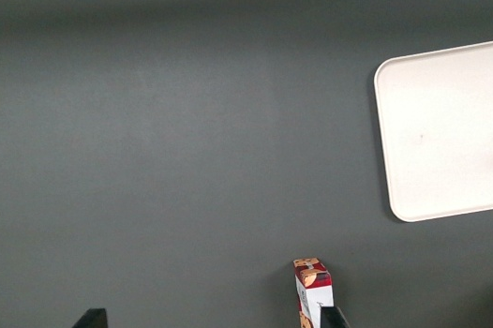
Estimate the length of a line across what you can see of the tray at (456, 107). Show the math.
Physical size ≈ 26.7 cm
Opposite edges: (451, 49), (476, 210)
Size in the image = sqrt((476 - 451)^2 + (210 - 49)^2) = 163 px
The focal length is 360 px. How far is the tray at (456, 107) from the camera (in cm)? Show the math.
Distance from the camera = focal length * physical size / size in the image = 360 * 26.7 / 163 = 59.0 cm
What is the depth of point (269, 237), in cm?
61.9
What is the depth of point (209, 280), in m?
0.629
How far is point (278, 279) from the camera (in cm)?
62.6
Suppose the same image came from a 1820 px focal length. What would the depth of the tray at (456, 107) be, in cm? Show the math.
Distance from the camera = focal length * physical size / size in the image = 1820 * 26.7 / 163 = 298.1 cm
